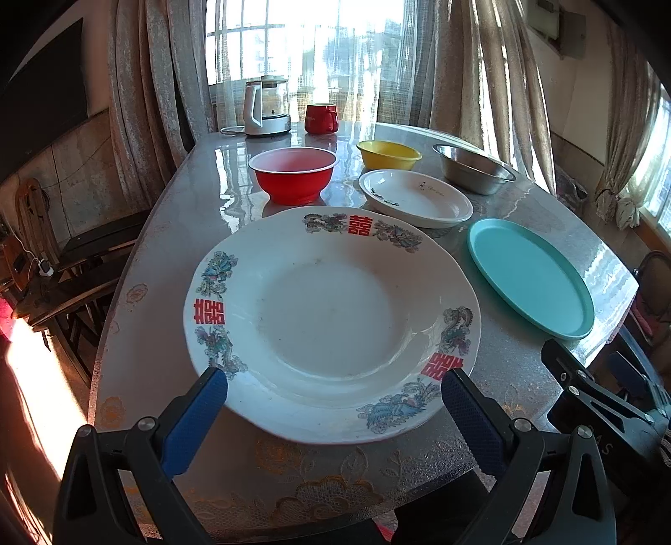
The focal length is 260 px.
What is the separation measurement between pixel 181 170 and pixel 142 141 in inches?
29.07

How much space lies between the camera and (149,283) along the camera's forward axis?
0.685 feet

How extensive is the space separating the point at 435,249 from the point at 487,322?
7.9 cm

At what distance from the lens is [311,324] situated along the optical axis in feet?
0.584

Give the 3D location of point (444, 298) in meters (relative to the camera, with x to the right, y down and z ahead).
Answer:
(0.080, 0.004, 0.172)

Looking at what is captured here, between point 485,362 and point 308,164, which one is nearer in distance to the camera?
point 485,362

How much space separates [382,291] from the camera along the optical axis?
201 millimetres

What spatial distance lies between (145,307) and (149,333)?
33mm

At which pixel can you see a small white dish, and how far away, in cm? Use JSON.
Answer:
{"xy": [415, 197], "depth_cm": 34.4}

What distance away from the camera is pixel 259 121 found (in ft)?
1.802

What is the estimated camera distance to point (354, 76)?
86.9 cm

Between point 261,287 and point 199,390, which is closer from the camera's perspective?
point 199,390

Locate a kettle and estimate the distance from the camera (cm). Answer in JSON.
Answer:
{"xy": [266, 107], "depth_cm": 54.7}

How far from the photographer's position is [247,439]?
0.421 feet

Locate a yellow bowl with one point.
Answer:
(388, 154)

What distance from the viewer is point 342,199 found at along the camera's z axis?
0.324 m

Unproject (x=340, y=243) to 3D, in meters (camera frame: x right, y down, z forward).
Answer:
(0.007, -0.043, 0.222)

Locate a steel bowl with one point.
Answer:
[474, 168]

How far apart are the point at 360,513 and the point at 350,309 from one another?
13.9 centimetres

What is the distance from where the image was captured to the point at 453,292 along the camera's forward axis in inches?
6.66

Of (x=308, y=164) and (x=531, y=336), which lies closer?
(x=531, y=336)

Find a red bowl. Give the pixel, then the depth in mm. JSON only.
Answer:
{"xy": [292, 174], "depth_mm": 266}

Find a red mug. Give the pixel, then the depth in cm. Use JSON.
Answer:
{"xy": [321, 118], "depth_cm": 57.1}
